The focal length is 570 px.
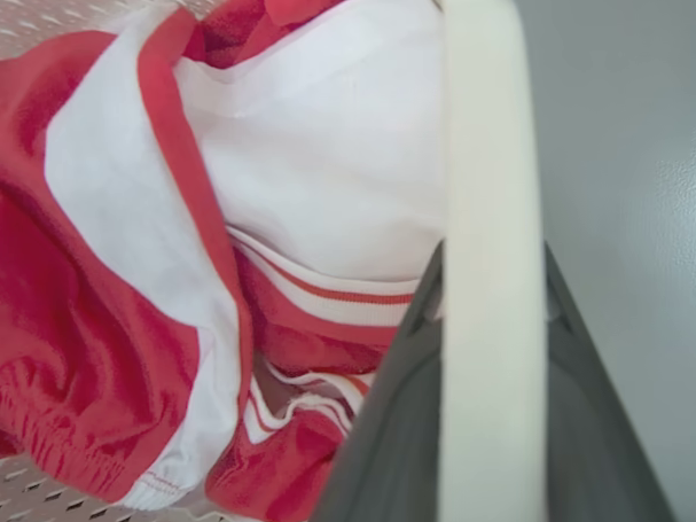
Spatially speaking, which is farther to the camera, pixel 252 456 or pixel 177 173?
pixel 252 456

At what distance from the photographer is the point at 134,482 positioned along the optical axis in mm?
201

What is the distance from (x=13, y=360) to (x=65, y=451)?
32mm

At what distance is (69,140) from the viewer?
16.4cm

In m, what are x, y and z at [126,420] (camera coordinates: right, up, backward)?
(-0.067, -0.049, -0.197)

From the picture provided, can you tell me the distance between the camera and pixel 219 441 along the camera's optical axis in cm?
19.9

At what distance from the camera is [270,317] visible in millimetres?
189

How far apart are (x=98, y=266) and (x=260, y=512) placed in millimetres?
97

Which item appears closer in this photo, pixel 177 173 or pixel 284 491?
pixel 177 173

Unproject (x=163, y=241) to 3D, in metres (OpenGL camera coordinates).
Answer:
(-0.050, 0.006, -0.169)

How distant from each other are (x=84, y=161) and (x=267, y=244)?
0.172 feet

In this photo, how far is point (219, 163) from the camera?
0.172 meters

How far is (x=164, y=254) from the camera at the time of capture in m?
0.171

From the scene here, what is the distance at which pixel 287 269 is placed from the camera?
0.575ft

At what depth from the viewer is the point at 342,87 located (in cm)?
16.0

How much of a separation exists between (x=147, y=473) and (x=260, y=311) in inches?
2.46

